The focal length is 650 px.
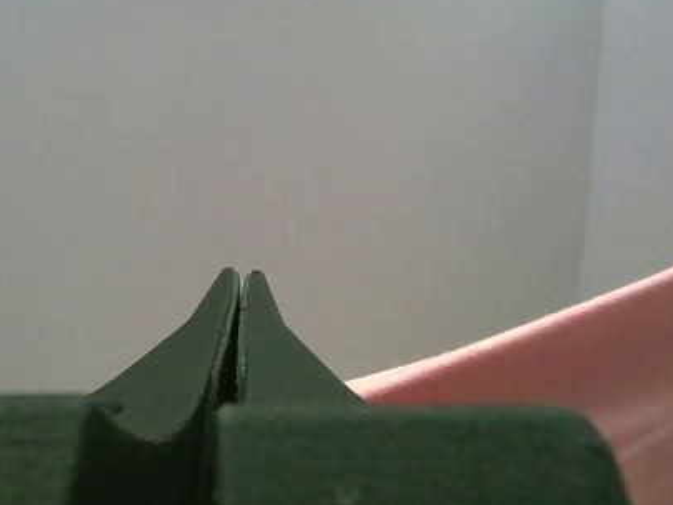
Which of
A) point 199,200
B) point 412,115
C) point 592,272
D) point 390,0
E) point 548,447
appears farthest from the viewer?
point 592,272

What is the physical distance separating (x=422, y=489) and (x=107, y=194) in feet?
2.215

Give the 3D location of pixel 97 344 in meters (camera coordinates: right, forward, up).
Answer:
(-0.262, 0.702, -0.101)

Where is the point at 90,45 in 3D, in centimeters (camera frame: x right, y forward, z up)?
(-24.0, 60.3, 20.1)

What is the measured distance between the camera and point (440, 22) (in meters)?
0.813

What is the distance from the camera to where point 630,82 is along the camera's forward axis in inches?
38.01

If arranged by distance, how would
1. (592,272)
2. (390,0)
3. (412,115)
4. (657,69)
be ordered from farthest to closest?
1. (592,272)
2. (657,69)
3. (412,115)
4. (390,0)

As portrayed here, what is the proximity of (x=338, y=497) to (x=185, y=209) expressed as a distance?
2.300 ft

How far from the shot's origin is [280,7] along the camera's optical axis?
69.6cm

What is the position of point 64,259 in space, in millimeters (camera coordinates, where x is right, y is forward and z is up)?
(-283, 654, -8)

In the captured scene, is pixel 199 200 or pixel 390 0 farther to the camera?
pixel 390 0

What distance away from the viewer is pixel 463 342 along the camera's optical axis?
100.4 centimetres

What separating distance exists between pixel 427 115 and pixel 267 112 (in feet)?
0.749

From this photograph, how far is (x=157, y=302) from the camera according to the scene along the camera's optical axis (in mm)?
725

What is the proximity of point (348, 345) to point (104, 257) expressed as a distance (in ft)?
1.178

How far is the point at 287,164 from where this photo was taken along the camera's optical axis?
75.9 cm

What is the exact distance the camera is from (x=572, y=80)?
964 mm

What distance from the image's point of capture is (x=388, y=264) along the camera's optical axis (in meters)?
0.885

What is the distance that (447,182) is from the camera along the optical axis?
89.6 centimetres

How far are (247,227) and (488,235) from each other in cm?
38.4

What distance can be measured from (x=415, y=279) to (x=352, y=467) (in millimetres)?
892

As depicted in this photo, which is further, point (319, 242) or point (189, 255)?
point (319, 242)
